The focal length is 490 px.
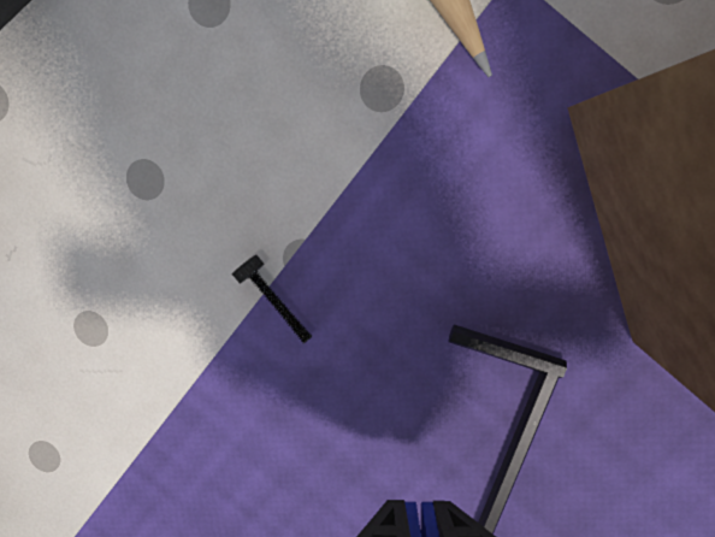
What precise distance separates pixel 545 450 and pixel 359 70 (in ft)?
0.316

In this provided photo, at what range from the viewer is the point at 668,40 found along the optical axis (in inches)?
3.75

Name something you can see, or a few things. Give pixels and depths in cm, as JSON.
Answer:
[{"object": "hex key", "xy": [530, 413], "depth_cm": 11.1}, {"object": "bolt", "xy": [270, 294], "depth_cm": 11.2}]

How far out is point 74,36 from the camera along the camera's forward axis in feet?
0.364

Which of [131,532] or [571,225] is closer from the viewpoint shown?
[571,225]

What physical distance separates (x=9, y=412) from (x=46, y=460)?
16 millimetres

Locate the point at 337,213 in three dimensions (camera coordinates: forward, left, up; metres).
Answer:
(0.111, 0.004, 0.012)

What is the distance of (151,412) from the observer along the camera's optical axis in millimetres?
128

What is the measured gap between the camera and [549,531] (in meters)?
0.120

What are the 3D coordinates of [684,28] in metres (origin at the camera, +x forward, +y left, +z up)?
(0.095, -0.063, 0.047)

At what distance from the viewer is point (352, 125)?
10.7 cm

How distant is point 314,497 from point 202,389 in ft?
0.131

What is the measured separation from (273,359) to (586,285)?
7.4cm

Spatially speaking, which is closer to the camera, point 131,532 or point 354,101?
point 354,101

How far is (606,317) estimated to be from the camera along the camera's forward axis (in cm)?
10.8

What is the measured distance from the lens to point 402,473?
122mm

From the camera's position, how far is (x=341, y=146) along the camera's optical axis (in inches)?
4.25
